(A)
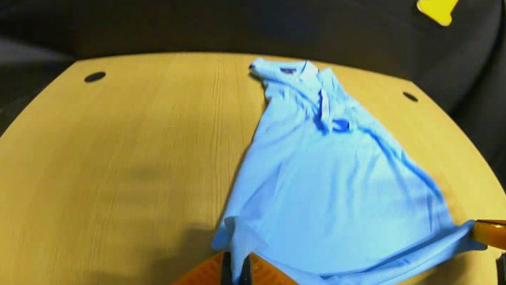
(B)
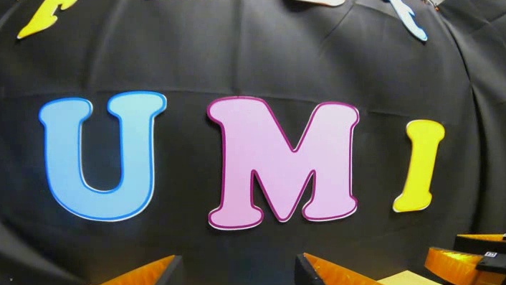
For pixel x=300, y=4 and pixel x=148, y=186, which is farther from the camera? Pixel x=300, y=4.
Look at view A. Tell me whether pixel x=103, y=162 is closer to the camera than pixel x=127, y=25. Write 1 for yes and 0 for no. 1
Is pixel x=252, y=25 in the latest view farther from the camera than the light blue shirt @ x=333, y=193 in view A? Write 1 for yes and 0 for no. 1
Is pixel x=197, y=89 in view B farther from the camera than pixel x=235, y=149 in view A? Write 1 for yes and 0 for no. 1
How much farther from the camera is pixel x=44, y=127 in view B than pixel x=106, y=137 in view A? 4.1 in.
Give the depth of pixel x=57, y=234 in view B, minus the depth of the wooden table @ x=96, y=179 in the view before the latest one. 6.0 in.
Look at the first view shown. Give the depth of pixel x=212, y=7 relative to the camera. 16.0 in.
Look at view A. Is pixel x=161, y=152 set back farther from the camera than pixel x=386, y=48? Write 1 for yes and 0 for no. 0
